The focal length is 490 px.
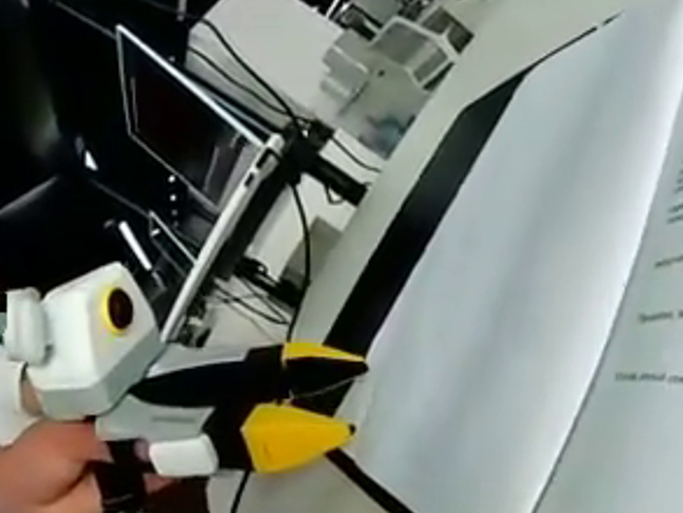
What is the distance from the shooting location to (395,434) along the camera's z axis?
7.40 inches

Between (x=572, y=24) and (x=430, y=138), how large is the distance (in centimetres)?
20.1

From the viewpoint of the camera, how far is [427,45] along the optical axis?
9.717 ft

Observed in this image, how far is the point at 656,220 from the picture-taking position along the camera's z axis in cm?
11.9

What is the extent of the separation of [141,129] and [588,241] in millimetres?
745

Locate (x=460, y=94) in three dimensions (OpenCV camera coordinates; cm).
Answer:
(12.5, -18.3, 51.4)

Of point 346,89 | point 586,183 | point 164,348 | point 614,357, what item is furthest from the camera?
point 346,89

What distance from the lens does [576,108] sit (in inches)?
8.70

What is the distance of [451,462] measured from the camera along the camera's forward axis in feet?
0.47

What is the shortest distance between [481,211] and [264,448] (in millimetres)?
163

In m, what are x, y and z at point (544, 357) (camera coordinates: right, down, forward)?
(0.059, 0.029, 0.132)

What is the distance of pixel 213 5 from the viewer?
4402 mm

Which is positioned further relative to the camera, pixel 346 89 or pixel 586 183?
pixel 346 89

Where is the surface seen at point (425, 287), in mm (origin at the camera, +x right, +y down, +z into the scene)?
(44, 16, 258)

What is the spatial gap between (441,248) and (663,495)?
20.8 centimetres

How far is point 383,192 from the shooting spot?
1.758 feet

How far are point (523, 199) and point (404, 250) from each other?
0.13 metres

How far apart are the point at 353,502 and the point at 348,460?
0.03m

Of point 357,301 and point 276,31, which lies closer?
point 357,301

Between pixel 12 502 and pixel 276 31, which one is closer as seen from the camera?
pixel 12 502

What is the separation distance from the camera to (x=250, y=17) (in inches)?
171.63

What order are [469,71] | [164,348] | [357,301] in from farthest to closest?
[469,71], [357,301], [164,348]

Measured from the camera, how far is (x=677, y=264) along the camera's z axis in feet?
0.34
